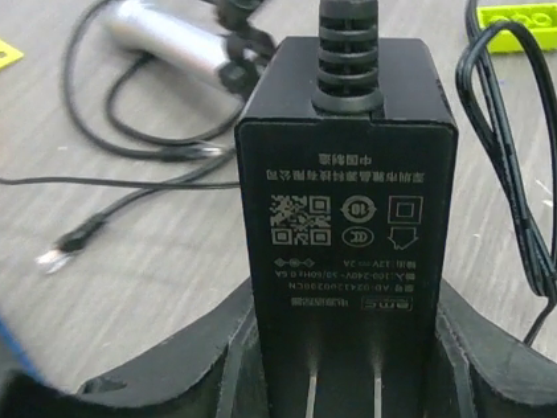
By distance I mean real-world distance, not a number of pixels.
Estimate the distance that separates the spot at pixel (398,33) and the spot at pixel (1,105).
32.1 cm or so.
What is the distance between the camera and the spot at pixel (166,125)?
Roughly 43.9 cm from the viewpoint.
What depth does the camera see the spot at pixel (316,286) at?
I'd estimate 9.9 cm.
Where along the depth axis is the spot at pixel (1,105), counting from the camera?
48.0 cm from the camera.
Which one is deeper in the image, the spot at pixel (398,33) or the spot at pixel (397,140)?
I'd go with the spot at pixel (398,33).
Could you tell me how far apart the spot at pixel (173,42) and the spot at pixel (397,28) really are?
About 18.1 cm.
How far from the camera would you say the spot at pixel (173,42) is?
The camera is 41.7 cm from the spot at pixel (173,42).
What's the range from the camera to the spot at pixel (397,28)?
Maybe 46.5 cm.
